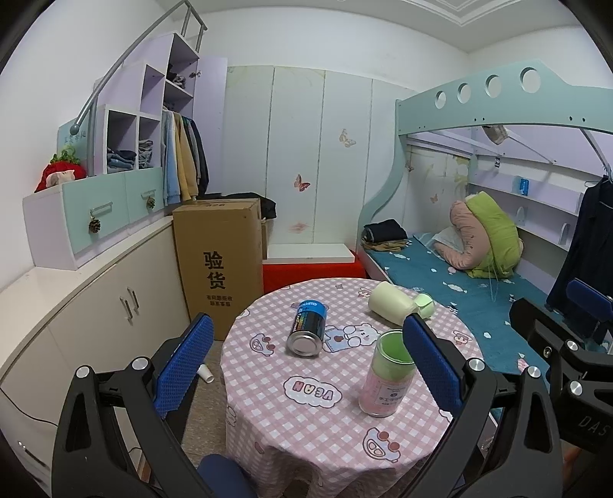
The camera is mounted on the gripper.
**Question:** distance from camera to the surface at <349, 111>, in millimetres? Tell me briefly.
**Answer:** The distance between the lens and the surface at <349, 111> is 1643 mm.

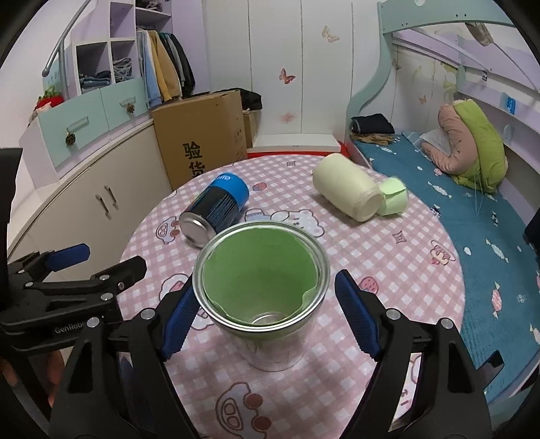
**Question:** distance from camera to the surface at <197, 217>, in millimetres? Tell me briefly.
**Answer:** The distance between the lens and the surface at <197, 217> is 252 mm.

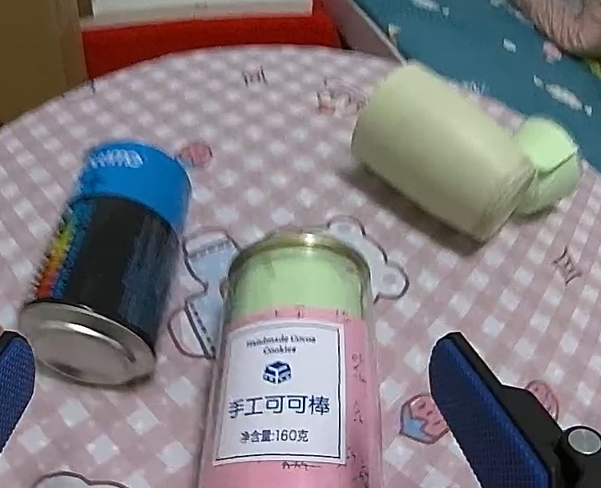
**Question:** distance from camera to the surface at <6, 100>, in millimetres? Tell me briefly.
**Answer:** The distance between the lens and the surface at <6, 100> is 893 mm.

